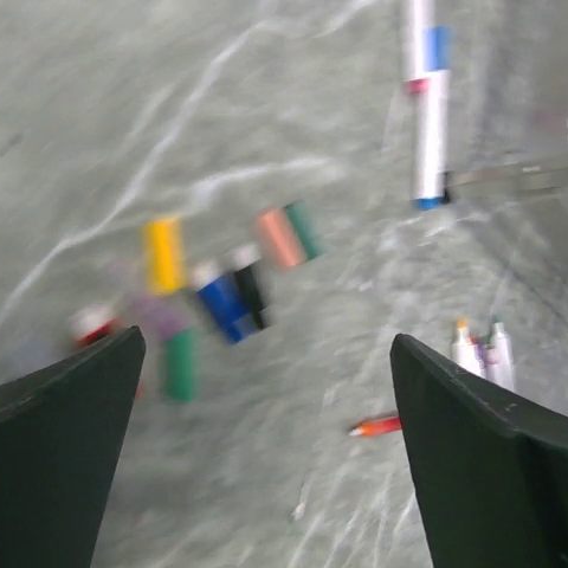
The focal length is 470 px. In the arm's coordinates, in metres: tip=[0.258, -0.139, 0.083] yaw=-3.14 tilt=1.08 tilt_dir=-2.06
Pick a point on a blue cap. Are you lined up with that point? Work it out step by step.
Blue cap: at (437, 62)
Going straight down, the gripper lands at: (168, 327)
Gap right in the image ≈ 0.183 m
Gap up in the image ≈ 0.171 m
Image right, in the arm's axes = (cos(yaw), sin(yaw)) = (cos(-3.14), sin(-3.14)) = (-1.000, -0.002)
Image up, in the arm's axes = (-sin(yaw), cos(yaw)) = (0.002, -1.000)
Move = gap right · image right + gap up · image up = 0.183 · (-1.000, -0.002) + 0.171 · (0.002, -1.000) = (-0.183, -0.171) m
New position = tip + move = (0.258, -0.139) + (-0.183, -0.171) = (0.075, -0.310) m
Length of the move = √((-0.183)² + (-0.171)²) = 0.250 m
Lined up (within 0.02 m)? 0.250 ≥ 0.02, so no
